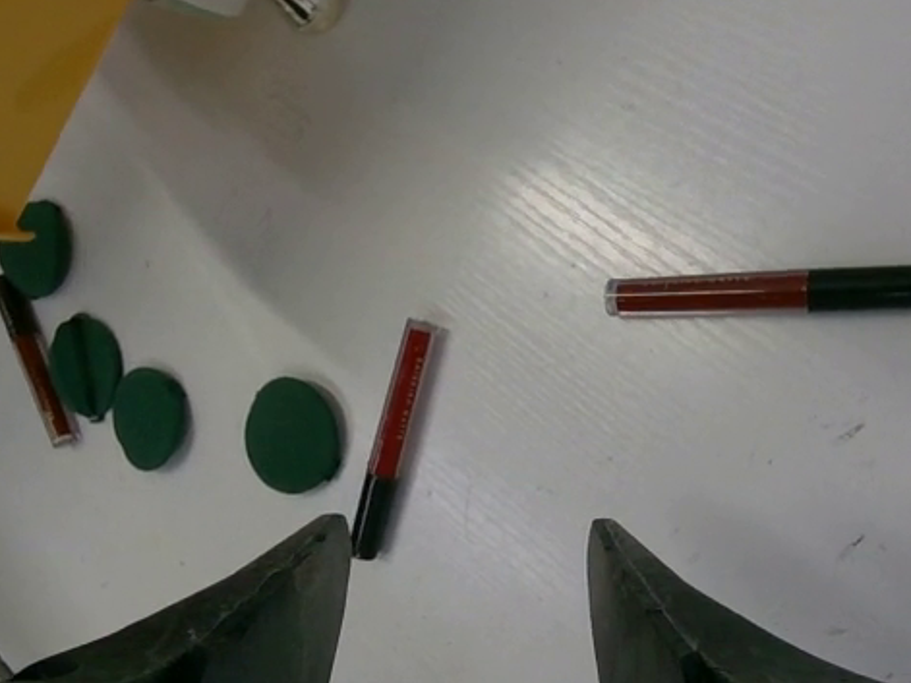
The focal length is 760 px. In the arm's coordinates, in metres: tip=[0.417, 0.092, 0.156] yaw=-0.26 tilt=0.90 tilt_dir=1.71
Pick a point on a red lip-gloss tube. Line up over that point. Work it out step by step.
Red lip-gloss tube: at (884, 287)
Spot straight below the gripper: (650, 467)
Offset right in the picture ~ 0.073 m
Offset up in the picture ~ 0.059 m
Picture right, in the arm's axes = (cos(yaw), sin(yaw)) = (cos(-0.26), sin(-0.26)) = (0.966, -0.257)
Picture up, in the arm's axes = (-sin(yaw), cos(yaw)) = (0.257, 0.966)
Move = offset right * picture right + offset up * picture up = 0.073 * (0.966, -0.257) + 0.059 * (0.257, 0.966) = (0.086, 0.038) m
Target = tip + move = (0.417, 0.092) + (0.086, 0.038) = (0.503, 0.130) m
Length of the move = sqrt(0.086**2 + 0.038**2) = 0.094 m
Lined up before moving (within 0.02 m)? 0.094 >= 0.02, so no
